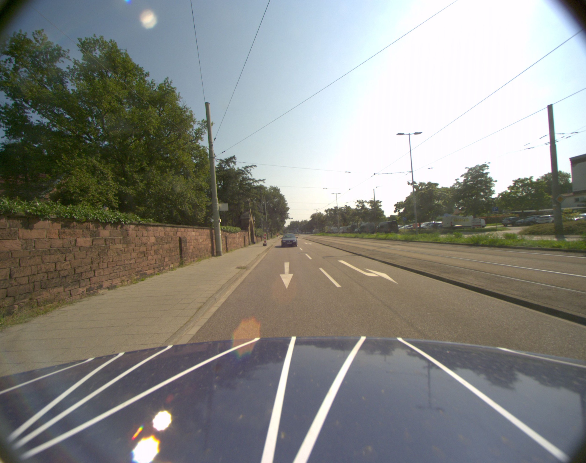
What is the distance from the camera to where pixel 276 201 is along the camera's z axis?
66649 millimetres

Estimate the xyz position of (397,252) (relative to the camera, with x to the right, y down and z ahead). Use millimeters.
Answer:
(6566, 1167, 13127)

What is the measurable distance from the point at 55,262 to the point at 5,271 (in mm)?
805

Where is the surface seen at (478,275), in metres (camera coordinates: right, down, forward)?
(5.73, 1.29, 6.39)

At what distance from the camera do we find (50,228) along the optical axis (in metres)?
4.44

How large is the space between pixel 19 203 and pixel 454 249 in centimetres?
3063

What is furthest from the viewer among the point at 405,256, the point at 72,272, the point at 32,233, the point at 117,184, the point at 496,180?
the point at 496,180

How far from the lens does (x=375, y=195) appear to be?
167 feet

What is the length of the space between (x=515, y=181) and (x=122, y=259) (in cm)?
6194

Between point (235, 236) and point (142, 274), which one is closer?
point (142, 274)

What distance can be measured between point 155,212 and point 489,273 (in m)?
22.1

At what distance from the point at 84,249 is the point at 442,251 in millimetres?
15502

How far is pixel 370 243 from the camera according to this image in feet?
70.7

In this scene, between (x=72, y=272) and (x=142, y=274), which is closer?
(x=72, y=272)

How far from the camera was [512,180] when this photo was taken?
1629 inches

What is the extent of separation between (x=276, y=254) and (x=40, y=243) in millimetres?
12387

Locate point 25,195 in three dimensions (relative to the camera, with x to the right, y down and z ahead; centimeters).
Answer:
(-2065, -291, 1584)

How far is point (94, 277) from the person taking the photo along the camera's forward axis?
17.6 feet

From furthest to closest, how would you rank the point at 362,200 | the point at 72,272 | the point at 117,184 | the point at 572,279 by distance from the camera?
1. the point at 362,200
2. the point at 117,184
3. the point at 572,279
4. the point at 72,272

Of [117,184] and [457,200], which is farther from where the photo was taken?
[457,200]

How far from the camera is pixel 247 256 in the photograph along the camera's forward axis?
13959 mm

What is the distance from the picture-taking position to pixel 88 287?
204 inches

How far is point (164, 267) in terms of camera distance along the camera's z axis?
8.42 metres
